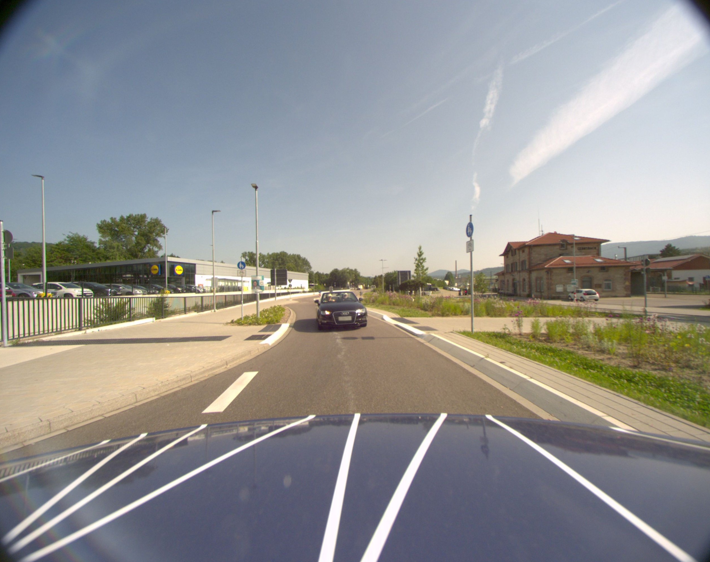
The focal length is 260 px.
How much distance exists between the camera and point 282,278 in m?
45.9

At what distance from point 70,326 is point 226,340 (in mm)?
18305

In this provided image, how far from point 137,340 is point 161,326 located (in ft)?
13.8

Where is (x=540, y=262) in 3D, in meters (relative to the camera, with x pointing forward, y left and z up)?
(40.89, -29.93, 2.87)

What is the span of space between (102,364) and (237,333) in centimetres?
401

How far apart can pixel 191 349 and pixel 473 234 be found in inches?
318

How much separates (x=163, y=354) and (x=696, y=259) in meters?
92.0

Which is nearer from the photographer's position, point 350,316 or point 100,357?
point 100,357

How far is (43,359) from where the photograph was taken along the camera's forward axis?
612cm

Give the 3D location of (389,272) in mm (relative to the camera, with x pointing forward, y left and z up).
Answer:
(75677, -10380, 2524)

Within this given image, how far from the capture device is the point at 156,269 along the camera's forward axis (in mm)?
48027

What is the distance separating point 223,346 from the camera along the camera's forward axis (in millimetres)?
7239

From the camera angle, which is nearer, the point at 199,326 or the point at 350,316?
the point at 350,316

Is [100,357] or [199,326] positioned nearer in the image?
[100,357]

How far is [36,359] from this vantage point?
6.18 m

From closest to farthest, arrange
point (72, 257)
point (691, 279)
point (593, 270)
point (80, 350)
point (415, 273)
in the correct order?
point (80, 350)
point (415, 273)
point (593, 270)
point (691, 279)
point (72, 257)

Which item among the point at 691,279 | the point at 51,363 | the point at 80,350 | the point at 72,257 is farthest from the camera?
the point at 72,257

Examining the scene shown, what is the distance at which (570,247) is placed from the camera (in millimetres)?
39900

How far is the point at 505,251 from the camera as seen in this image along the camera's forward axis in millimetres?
51094

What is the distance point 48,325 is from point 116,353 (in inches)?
653

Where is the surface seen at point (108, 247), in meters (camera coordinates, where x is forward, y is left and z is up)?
(77.89, 74.07, 9.79)

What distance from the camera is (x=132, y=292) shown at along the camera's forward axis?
23980 mm

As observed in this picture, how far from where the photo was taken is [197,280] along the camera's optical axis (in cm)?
5494
